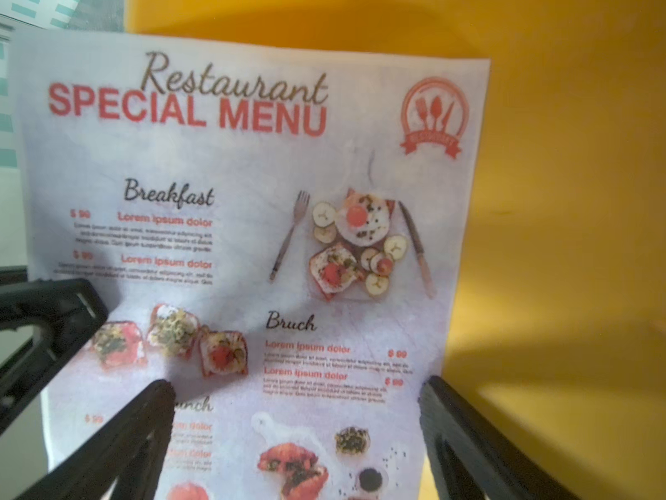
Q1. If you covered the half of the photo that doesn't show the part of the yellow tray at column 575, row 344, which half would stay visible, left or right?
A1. right

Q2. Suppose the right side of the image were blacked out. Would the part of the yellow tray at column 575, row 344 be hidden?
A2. yes

